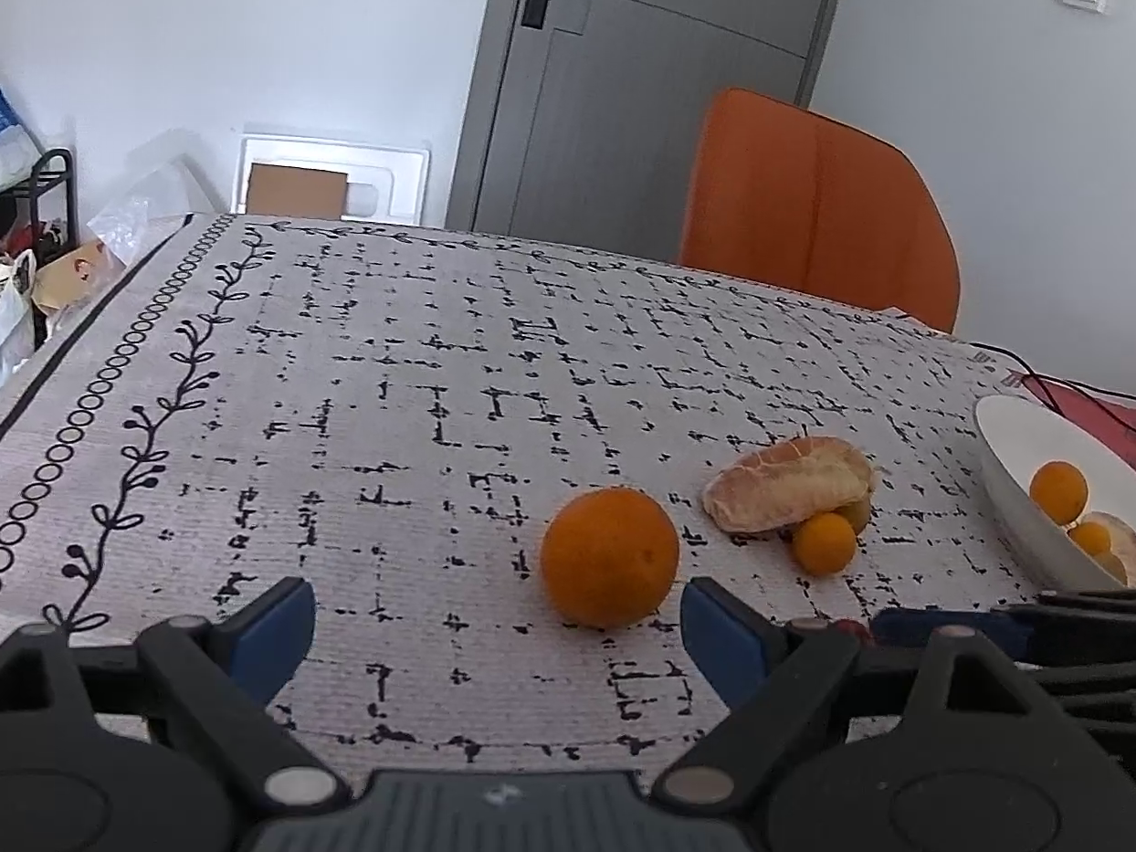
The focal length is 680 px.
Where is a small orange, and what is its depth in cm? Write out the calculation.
Location: (611, 548)
Opposite edges: (540, 557), (678, 557)
Span in the image = 678 − 540 = 138 px
True span ≈ 3.9 cm
Distance from the camera = focal length × true span ÷ span in the image = 680 × 3.9 ÷ 138 = 19.2 cm
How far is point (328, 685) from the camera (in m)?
0.16
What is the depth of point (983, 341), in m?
1.02
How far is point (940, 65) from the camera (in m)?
1.07
